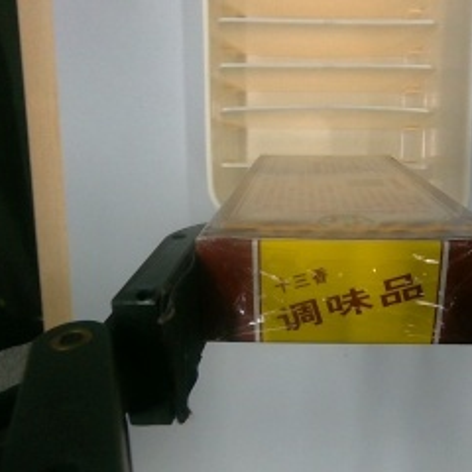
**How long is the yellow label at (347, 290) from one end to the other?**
about 3.5 centimetres

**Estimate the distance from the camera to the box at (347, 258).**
about 8.1 centimetres

